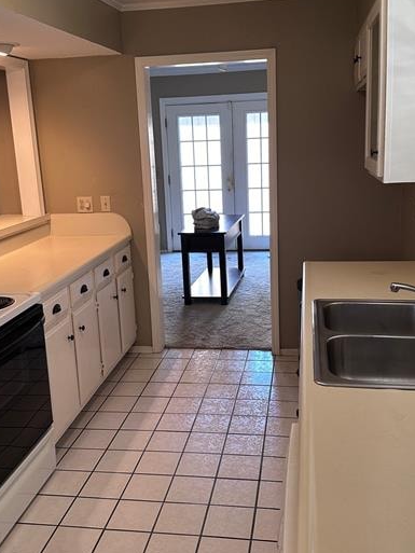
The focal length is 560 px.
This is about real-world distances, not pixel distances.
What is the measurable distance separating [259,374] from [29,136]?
7.60 ft

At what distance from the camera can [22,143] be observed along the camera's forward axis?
396cm

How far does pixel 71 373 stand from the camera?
3073mm

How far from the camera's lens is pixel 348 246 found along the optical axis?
384cm

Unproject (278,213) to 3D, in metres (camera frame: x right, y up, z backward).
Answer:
(0.50, 0.44, -3.88)

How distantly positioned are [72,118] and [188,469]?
8.30 feet

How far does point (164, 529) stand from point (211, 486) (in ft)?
1.13

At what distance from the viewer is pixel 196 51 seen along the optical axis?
374 cm

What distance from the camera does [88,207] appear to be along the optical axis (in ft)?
13.5

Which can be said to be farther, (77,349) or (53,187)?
(53,187)

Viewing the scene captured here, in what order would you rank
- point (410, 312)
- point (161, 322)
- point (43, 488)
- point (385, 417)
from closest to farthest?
point (385, 417)
point (410, 312)
point (43, 488)
point (161, 322)

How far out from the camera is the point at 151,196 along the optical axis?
404 cm

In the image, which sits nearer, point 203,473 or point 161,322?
point 203,473

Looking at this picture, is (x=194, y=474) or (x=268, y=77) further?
(x=268, y=77)

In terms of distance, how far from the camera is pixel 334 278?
2598 millimetres

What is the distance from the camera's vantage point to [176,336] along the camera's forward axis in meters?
4.65

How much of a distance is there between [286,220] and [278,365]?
1024mm

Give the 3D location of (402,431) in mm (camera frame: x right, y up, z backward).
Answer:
(439, -348, -1278)

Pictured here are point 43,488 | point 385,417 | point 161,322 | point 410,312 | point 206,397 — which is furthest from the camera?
point 161,322

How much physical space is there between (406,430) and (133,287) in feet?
10.2

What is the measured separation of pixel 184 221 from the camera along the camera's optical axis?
26.3 feet

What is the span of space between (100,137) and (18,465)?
2350mm

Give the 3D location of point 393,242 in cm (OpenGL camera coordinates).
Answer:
(125, 23, -375)
